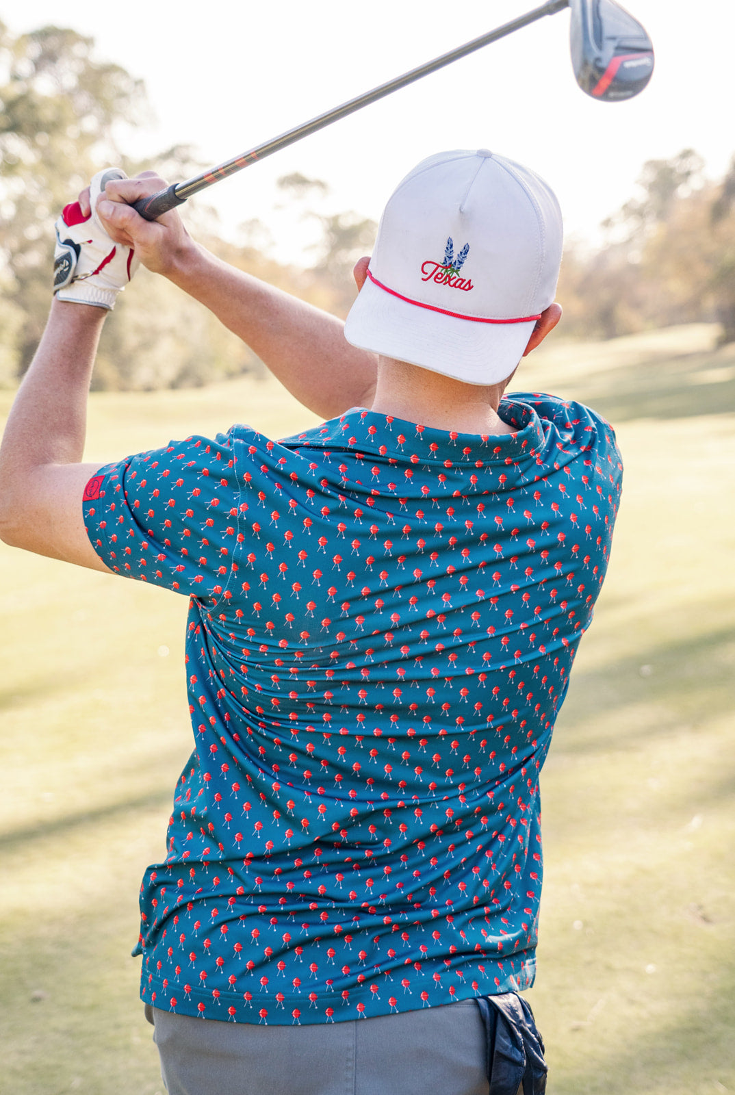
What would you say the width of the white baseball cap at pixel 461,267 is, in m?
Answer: Probably around 0.19 meters.
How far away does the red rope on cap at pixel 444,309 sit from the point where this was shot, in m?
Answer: About 1.65 meters from the camera.
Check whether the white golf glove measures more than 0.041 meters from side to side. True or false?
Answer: true
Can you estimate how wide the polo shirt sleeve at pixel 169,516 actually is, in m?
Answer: The polo shirt sleeve at pixel 169,516: about 0.16 meters.
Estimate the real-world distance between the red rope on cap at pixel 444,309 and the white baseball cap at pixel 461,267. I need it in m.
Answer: Estimated: 0.05 meters.
